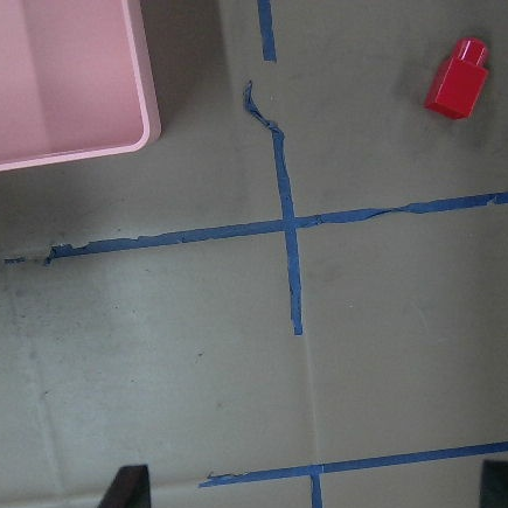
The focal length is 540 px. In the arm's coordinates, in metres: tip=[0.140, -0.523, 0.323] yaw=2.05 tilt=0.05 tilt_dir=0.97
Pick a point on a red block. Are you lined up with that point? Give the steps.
Red block: at (457, 79)
Spot straight below the gripper: (277, 288)
Offset right in the picture: about 0.142 m
Offset up in the picture: about 0.167 m
Picture right, in the arm's axes = (cos(yaw), sin(yaw)) = (cos(2.05), sin(2.05)) = (-0.461, 0.887)
Picture up, in the arm's axes = (-sin(yaw), cos(yaw)) = (-0.887, -0.461)
Move = offset right * picture right + offset up * picture up = 0.142 * (-0.461, 0.887) + 0.167 * (-0.887, -0.461) = (-0.214, 0.049) m
Target = tip + move = (0.140, -0.523) + (-0.214, 0.049) = (-0.074, -0.474) m
Distance to move = sqrt((-0.214)^2 + 0.049^2) = 0.220 m
Lined up (within 0.02 m)? 0.220 >= 0.02, so no
